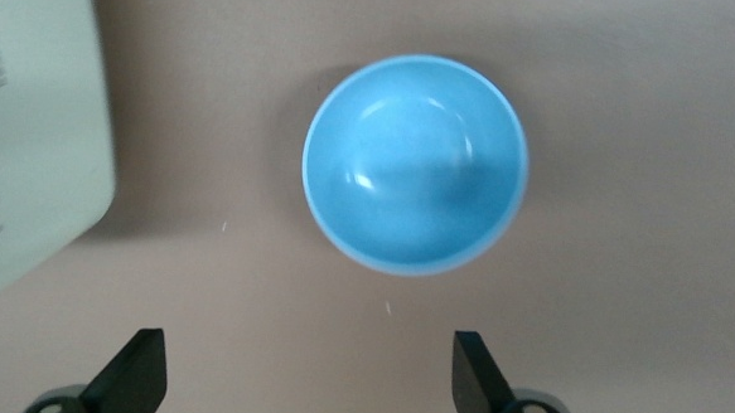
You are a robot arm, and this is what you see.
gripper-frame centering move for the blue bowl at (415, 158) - 6.2 centimeters to the right, then 5.9 centimeters up
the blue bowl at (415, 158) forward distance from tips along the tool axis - 17.4 centimeters
